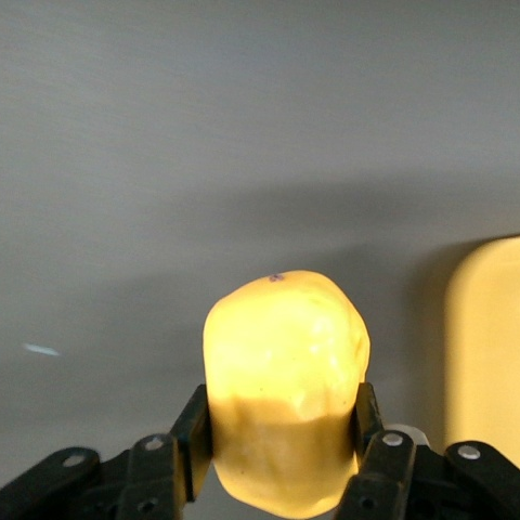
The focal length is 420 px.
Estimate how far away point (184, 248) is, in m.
0.24
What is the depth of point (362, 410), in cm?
13.7
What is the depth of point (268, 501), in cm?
14.3
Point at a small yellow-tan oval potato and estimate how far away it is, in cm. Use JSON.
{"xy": [285, 340], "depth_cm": 13.4}
